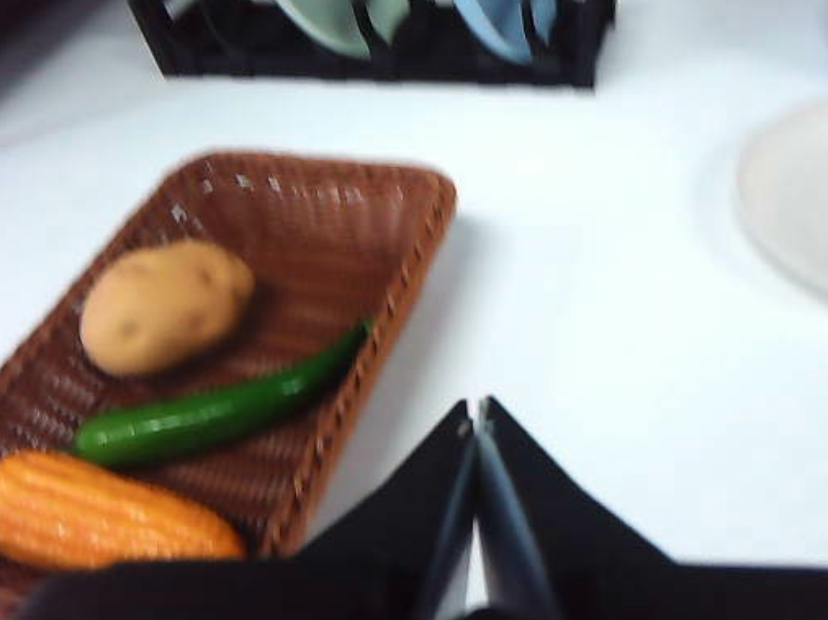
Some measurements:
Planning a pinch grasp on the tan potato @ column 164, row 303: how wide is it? The tan potato @ column 164, row 303: about 2.4 inches.
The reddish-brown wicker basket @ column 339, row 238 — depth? I'd estimate 18.3 inches.
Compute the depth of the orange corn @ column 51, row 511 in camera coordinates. 12.1 inches or so.
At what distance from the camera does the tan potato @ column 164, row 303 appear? Depth: 14.5 inches.
